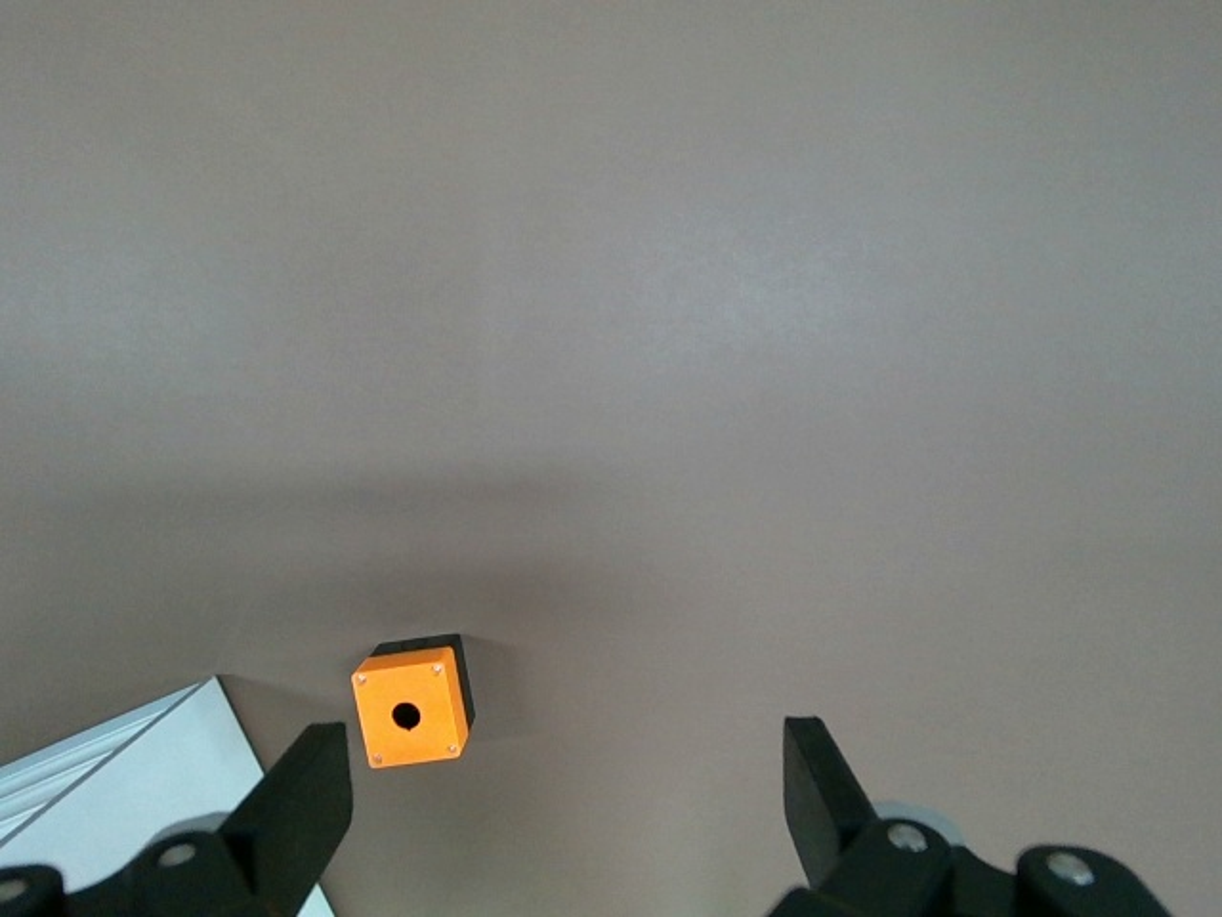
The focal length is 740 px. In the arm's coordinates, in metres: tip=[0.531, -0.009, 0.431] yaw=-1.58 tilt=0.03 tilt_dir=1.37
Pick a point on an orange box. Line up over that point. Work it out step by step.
Orange box: at (413, 686)
Where the gripper would land: (613, 476)
Offset right in the picture ~ -0.151 m
Offset up in the picture ~ -0.150 m
Picture right, in the arm's axes = (cos(yaw), sin(yaw)) = (cos(-1.58), sin(-1.58)) = (-0.009, -1.000)
Picture up, in the arm's axes = (-sin(yaw), cos(yaw)) = (1.000, -0.009)
Move = offset right * picture right + offset up * picture up = -0.151 * (-0.009, -1.000) + (-0.150) * (1.000, -0.009) = (-0.149, 0.152) m
Target = tip + move = (0.531, -0.009) + (-0.149, 0.152) = (0.382, 0.143) m
Length of the move = sqrt((-0.149)**2 + 0.152**2) = 0.213 m
Lined up to begin with (within 0.02 m)? 0.213 >= 0.02, so no
